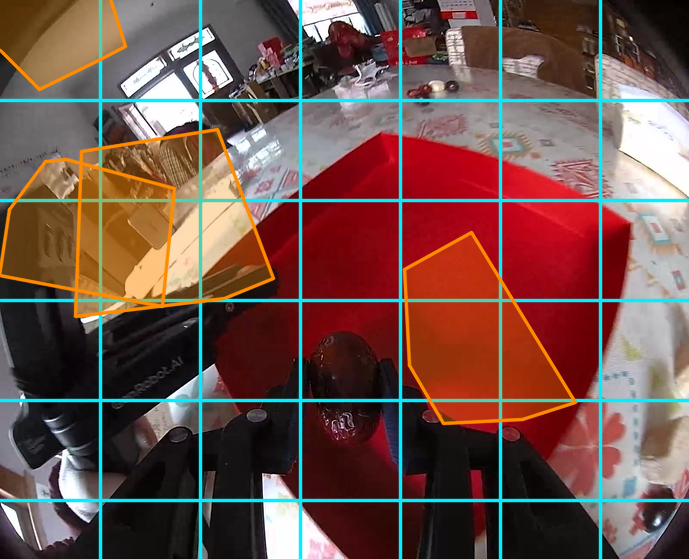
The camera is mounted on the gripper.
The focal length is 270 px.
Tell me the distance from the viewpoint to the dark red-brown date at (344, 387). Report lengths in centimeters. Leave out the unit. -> 10.1
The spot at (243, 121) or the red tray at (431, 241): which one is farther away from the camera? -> spot at (243, 121)
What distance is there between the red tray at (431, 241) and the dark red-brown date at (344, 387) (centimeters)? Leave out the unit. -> 11.8
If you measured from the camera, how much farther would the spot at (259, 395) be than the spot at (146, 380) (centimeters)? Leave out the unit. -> 8.4
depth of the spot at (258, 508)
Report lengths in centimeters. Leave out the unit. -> 4.5
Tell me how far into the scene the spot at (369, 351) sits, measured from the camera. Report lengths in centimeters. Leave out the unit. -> 11.5
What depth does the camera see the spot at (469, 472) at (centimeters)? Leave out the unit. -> 5.1
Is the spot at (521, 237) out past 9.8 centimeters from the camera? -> yes
